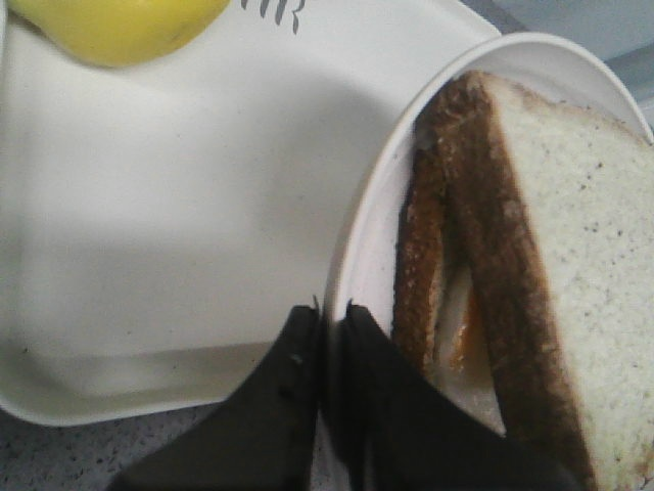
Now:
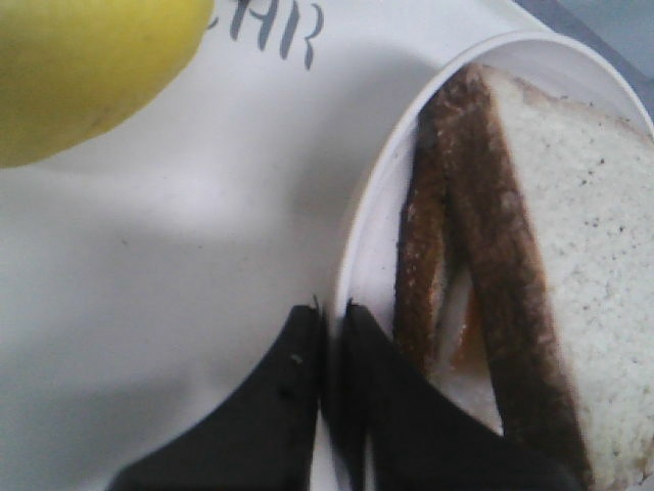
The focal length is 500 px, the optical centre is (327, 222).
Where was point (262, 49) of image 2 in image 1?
[262, 15]
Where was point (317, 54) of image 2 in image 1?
[302, 24]
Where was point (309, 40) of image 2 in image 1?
[295, 13]
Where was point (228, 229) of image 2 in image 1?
[244, 140]
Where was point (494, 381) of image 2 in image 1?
moved
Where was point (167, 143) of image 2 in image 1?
[200, 75]
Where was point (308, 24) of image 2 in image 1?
[294, 0]
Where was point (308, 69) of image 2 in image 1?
[295, 35]
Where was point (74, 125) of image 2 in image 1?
[161, 36]
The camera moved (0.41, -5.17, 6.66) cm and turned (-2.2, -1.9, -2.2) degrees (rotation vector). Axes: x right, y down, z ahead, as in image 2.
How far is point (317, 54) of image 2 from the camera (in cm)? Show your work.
In image 1: (302, 24)
Lens distortion: small
With the camera's turn undone = (302, 24) rotated by (2.2, 1.9, 2.2) degrees = (326, 1)
Parallax in y = 1 - 54 = -53 px
Pixels from centre = 1 - 222 = -221 px
Depth = (focal length * move down - pixels from centre * move ahead) / parallax = (500 * (-5.17) - (-221) * 6.66) / (-53) = (-2585 - (-1471.86)) / (-53) = -1113.14 / (-53) = 21.0 cm
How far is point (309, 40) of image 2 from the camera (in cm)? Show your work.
In image 1: (295, 13)
Lens distortion: small
With the camera's turn undone = (295, 13) rotated by (2.2, 1.9, 2.2) degrees = (320, -10)
Parallax in y = -10 - 40 = -50 px
Pixels from centre = -10 - 222 = -232 px
Depth = (focal length * move down - pixels from centre * move ahead) / parallax = (500 * (-5.17) - (-232) * 6.66) / (-50) = (-2585 - (-1545.12)) / (-50) = -1039.88 / (-50) = 20.8 cm
